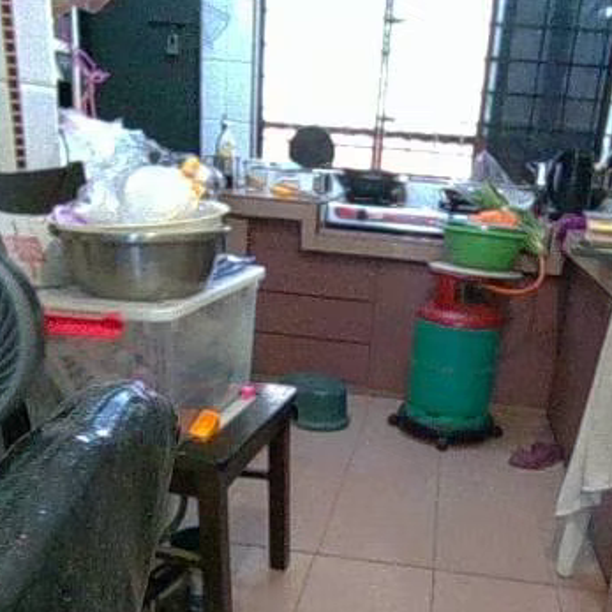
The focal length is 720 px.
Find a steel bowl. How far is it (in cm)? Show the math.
Location: (115, 265)
Edge pixels: (65, 262), (212, 263)
Span in the image = sqrt((212 - 65)**2 + (263 - 262)**2) = 147 px
Physical span ~ 21.8 cm
Depth = focal length * physical span / span in the image = 720 * 21.8 / 147 = 106.8 cm
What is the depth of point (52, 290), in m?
1.118
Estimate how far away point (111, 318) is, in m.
1.010
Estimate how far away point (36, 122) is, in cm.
127.9
